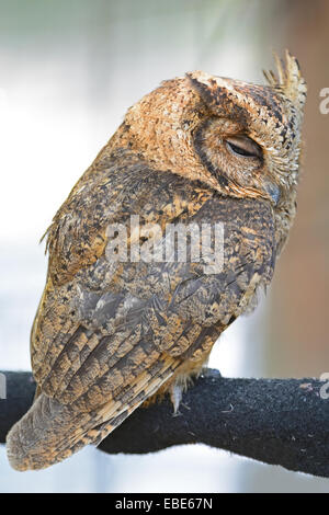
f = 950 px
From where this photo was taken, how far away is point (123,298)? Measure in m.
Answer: 0.419 metres
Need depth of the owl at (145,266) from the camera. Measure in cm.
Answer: 42.1 centimetres
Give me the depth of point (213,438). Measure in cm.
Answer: 42.6 centimetres
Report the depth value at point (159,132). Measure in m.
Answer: 0.449 metres
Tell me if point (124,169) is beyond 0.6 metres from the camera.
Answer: no
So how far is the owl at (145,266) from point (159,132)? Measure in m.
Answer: 0.070 metres
